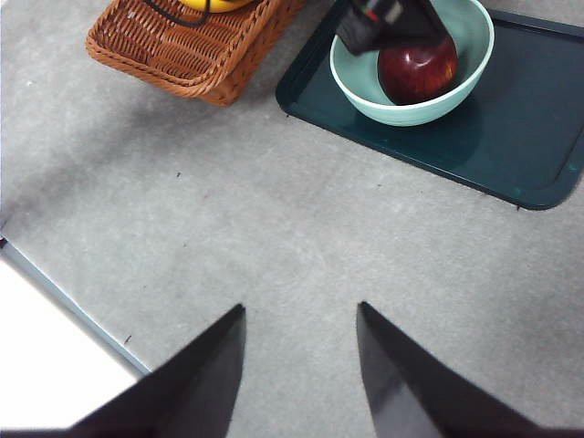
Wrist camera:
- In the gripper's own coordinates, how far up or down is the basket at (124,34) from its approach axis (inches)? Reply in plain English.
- The gripper's vertical error to the basket at (124,34), expressed in its own frame, is 3.8 in up.
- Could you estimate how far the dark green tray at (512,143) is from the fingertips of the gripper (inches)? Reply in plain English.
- Distance is 10.6 in.
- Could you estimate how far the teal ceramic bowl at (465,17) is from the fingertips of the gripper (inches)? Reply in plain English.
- Distance is 11.8 in.
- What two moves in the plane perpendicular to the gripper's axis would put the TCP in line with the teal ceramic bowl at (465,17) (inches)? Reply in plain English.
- It's 5.1 in to the right and 4.0 in up.
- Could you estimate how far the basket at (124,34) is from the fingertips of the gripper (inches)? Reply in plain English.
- Distance is 17.5 in.
